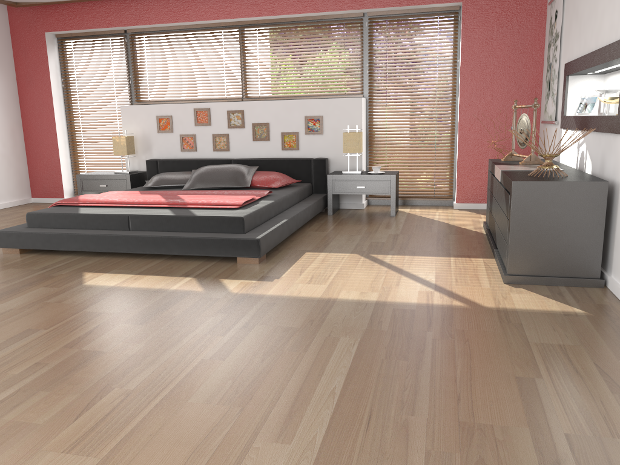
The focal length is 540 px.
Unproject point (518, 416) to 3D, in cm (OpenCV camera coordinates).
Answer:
(69, 61, 177)

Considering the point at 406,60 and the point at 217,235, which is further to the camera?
the point at 406,60

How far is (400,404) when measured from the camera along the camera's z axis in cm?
186

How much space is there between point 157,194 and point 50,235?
3.72ft

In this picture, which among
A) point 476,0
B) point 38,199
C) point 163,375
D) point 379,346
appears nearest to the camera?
point 163,375

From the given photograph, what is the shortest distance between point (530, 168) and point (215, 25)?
160 inches

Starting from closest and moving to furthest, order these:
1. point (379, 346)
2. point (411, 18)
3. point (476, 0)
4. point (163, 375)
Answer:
1. point (163, 375)
2. point (379, 346)
3. point (476, 0)
4. point (411, 18)

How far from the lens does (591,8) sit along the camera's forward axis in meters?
3.64

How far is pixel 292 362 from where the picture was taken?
7.23 ft

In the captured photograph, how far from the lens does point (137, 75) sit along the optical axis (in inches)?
261

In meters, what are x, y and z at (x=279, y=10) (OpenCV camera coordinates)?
(-0.33, -2.41, 5.83)

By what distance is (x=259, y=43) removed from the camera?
20.3 ft

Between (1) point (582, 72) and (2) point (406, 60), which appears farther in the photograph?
(2) point (406, 60)

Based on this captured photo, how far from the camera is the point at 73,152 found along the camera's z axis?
23.0 ft

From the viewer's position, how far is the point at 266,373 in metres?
2.11

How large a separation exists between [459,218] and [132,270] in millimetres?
3146

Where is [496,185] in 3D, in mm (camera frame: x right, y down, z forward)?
(1380, -348, 3980)

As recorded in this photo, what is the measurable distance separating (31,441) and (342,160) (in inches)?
182

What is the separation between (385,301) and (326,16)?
13.3 ft

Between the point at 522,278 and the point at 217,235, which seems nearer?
the point at 522,278

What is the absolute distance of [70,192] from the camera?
707 centimetres

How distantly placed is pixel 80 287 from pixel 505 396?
100 inches

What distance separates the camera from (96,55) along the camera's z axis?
6.65 metres
